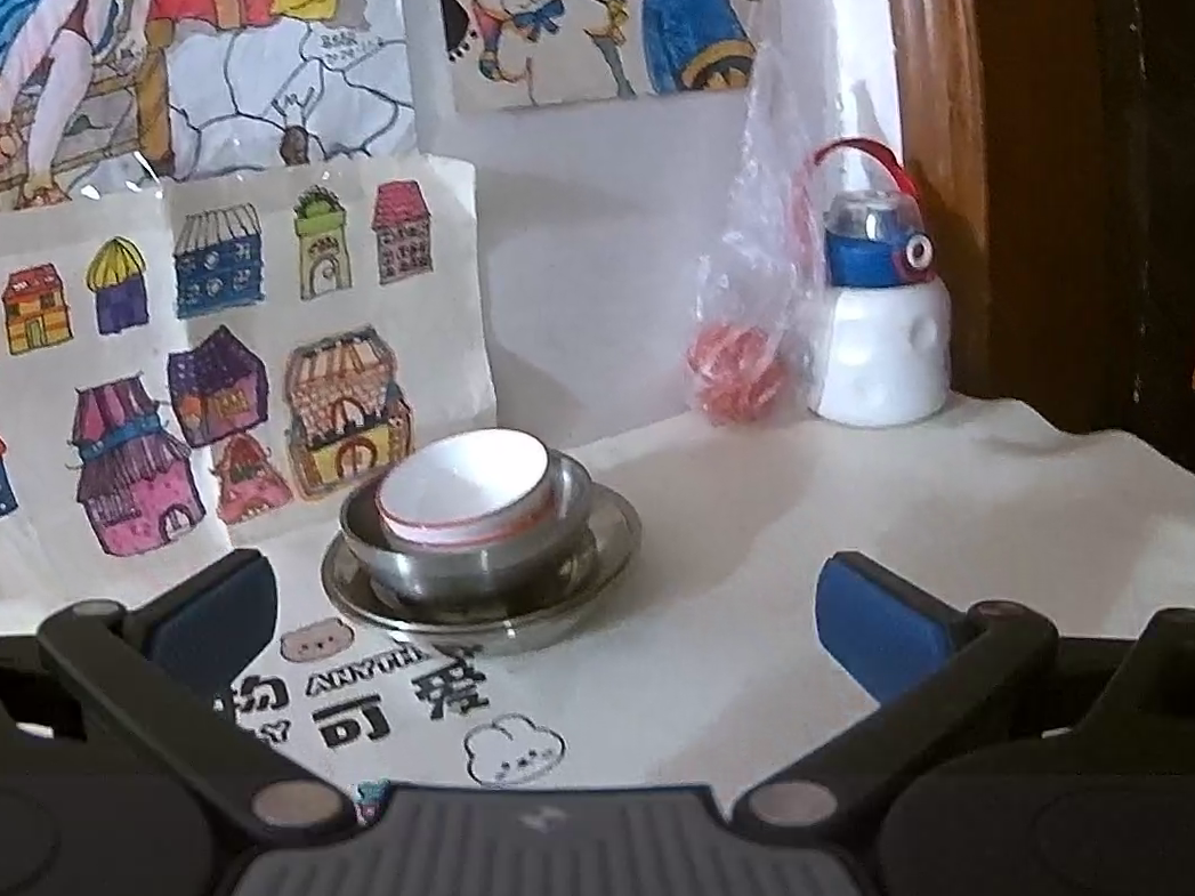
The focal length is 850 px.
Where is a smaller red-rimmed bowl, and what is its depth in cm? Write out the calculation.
Position in the image: (469, 490)
Endpoints: (377, 503), (551, 478)
Size in pixels = sqrt((551 - 377)**2 + (503 - 478)**2) = 176 px
Real size ~ 8.5 cm
Distance from the camera = focal length * real size / size in pixels = 850 * 8.5 / 176 = 41.1 cm
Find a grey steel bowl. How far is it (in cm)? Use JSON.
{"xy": [432, 578], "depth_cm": 36.7}
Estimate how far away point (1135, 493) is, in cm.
39.8
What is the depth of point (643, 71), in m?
0.56
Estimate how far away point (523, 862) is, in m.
0.05
